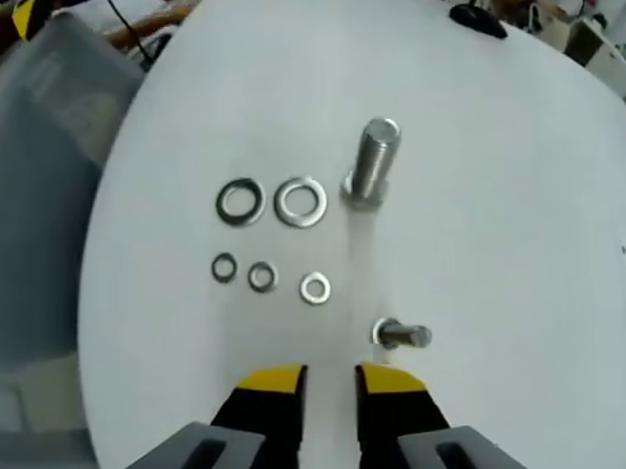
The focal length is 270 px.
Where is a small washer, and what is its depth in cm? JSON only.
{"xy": [316, 276], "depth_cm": 16.6}
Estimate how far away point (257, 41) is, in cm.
23.3
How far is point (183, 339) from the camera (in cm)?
15.3
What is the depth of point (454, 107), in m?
0.210
